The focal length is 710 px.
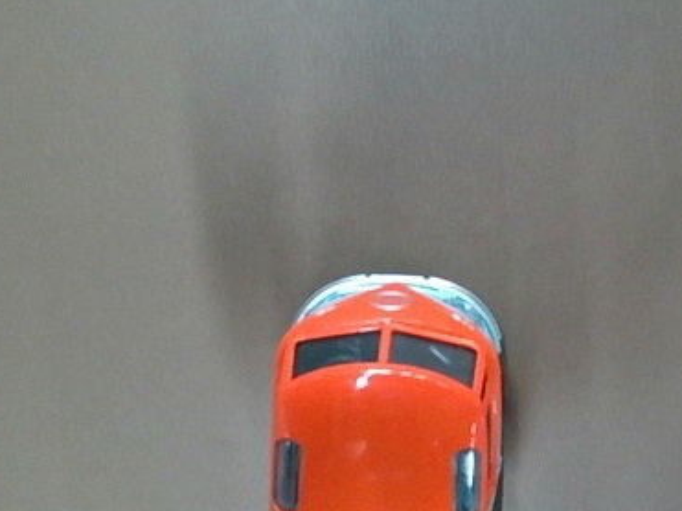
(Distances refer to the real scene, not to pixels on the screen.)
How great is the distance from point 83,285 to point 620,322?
0.449 ft

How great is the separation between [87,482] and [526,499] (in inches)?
4.64

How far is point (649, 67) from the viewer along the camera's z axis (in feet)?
0.536

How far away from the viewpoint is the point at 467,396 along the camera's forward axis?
132 mm

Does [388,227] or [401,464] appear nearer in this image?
[401,464]

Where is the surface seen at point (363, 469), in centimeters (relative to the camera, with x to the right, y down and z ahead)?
(0.4, 4.0, 13.1)

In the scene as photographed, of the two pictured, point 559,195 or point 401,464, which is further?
point 559,195

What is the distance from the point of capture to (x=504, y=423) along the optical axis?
0.580ft

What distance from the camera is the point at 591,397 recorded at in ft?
0.567

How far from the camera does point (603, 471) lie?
17.4 cm

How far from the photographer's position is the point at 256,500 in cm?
19.0

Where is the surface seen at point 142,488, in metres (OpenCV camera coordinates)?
(-0.053, 0.063, 0.194)

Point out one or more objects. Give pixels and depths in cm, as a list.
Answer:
- bus [379, 438]: 13.1 cm

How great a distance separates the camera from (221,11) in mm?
178

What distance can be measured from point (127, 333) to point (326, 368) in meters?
0.076

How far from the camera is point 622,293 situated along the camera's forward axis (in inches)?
6.66

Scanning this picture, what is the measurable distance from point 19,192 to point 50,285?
0.97 inches

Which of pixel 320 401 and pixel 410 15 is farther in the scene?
pixel 410 15
